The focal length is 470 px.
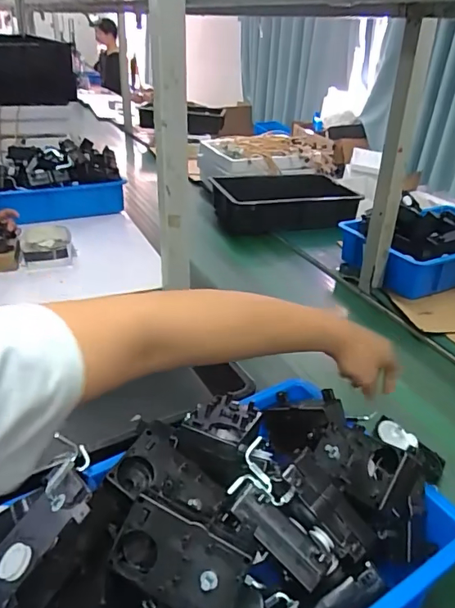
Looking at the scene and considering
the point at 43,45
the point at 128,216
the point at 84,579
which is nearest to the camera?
the point at 84,579

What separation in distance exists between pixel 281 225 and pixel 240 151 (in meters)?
0.309

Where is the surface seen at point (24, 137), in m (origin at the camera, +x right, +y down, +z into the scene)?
(-0.751, -0.622, 1.826)

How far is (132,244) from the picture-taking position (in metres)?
1.449

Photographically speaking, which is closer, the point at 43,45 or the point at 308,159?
the point at 308,159

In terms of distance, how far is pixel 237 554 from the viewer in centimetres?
34.3

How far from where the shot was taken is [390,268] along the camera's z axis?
3.266ft

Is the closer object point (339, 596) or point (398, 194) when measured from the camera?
point (339, 596)

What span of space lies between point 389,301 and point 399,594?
0.685m

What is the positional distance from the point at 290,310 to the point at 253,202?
2.929ft

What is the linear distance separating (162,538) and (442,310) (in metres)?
0.799

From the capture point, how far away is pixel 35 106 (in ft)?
5.809

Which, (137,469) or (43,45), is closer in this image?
(137,469)

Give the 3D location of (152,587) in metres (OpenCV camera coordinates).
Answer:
(-0.053, 0.206, 0.345)

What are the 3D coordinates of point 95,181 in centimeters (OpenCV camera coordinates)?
(-36.4, -34.3, 135.0)

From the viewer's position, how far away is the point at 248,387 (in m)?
0.604

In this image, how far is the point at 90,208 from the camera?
1415mm

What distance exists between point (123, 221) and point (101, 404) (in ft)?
2.903

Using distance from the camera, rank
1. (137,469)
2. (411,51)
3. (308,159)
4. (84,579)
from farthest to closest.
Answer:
(308,159)
(411,51)
(137,469)
(84,579)

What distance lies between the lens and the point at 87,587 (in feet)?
1.194

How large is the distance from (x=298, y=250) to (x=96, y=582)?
1007 millimetres

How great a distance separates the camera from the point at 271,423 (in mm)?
573

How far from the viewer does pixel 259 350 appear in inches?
19.03
